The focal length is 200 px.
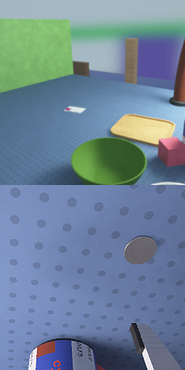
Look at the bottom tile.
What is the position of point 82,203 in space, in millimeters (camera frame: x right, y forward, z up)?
(-7, 123, 47)

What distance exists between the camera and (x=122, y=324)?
20.8 centimetres

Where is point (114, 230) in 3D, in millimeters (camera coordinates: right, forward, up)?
(15, 138, 32)

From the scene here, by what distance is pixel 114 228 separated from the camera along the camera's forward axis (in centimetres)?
13.7

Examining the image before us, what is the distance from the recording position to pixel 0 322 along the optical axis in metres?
0.183

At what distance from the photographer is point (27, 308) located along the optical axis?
6.91 inches

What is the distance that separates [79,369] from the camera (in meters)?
0.188

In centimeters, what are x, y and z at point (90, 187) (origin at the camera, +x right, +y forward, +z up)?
(-0.1, 11.7, 5.4)

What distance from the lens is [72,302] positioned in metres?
0.178

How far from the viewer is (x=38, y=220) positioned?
12.5 cm

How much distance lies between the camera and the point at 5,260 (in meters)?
0.140

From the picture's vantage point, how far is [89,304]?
0.182 meters
